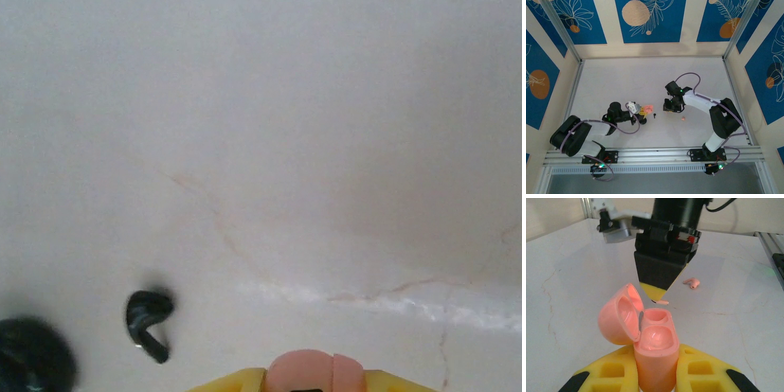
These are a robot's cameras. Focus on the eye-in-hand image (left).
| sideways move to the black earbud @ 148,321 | 6 centimeters left. |
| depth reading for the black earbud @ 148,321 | 15 centimeters. |
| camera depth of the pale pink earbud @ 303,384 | 8 centimeters. |
